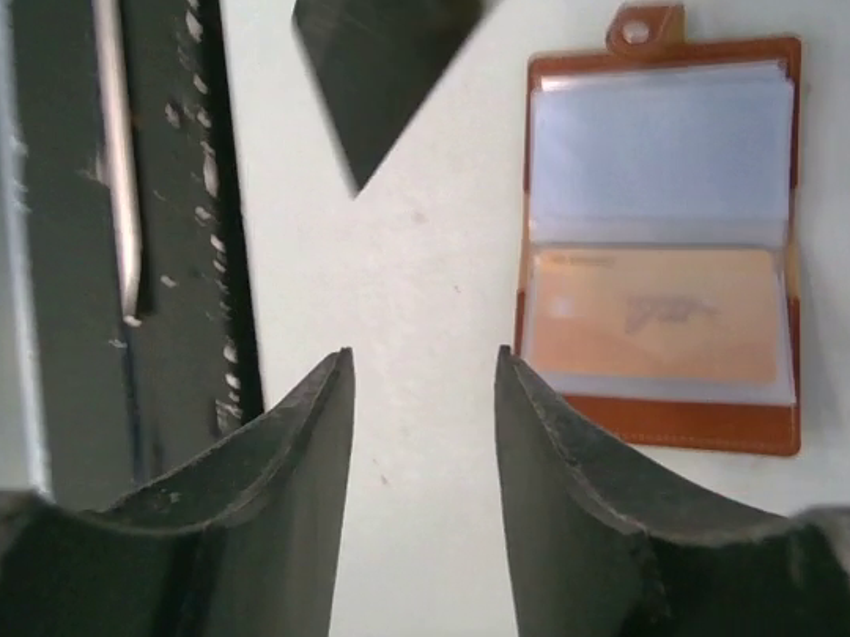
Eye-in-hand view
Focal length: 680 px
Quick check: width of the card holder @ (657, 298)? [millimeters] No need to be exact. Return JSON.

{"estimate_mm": 100}

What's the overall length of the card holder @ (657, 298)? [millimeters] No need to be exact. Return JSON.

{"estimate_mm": 164}

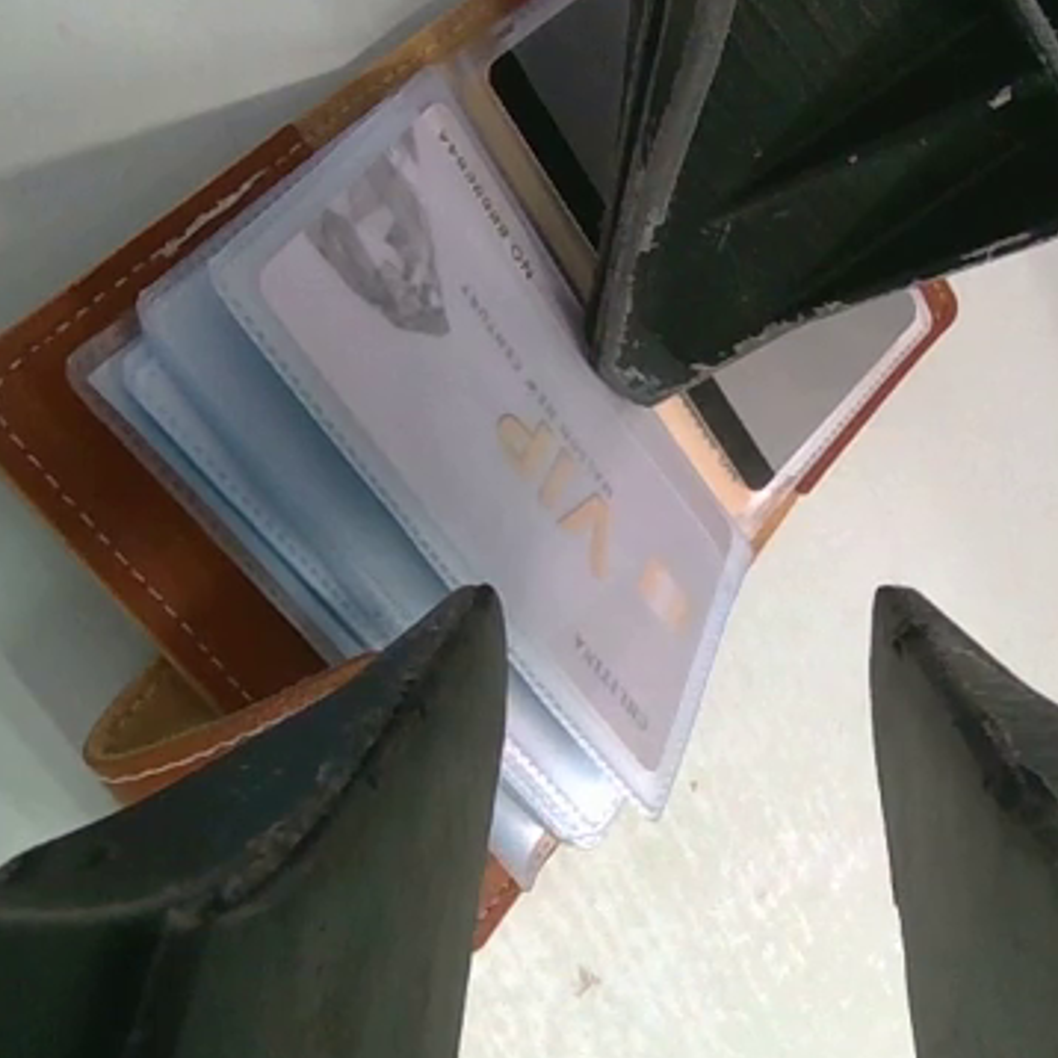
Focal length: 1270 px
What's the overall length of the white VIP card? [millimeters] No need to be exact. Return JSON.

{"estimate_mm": 94}

